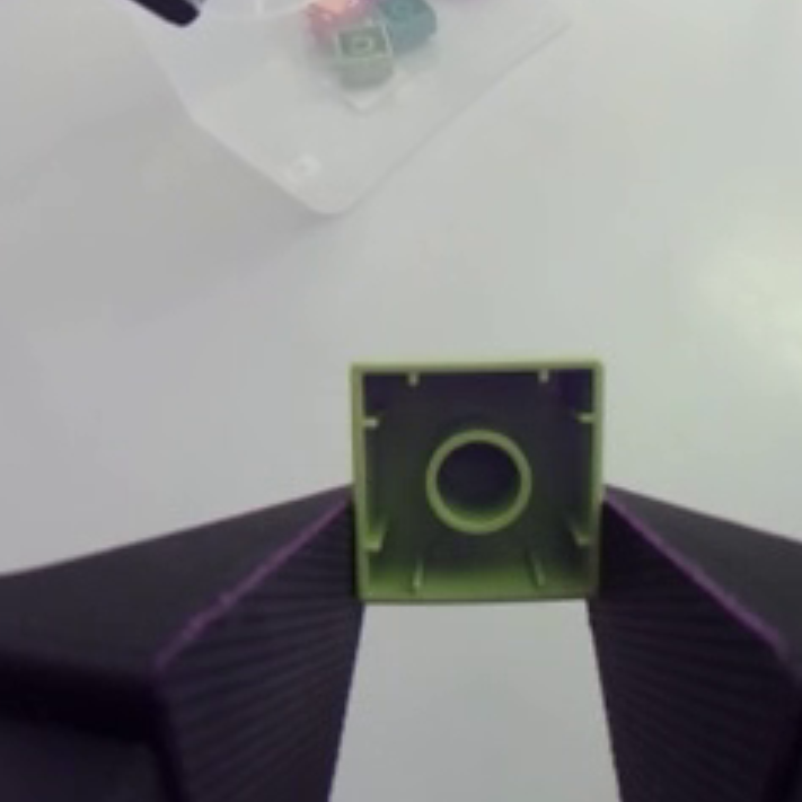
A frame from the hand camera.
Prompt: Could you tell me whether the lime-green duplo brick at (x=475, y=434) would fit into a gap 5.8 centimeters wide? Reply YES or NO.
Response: YES

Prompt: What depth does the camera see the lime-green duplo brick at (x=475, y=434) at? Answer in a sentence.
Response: Relative to the camera, the lime-green duplo brick at (x=475, y=434) sits at a depth of 10.0 centimeters.

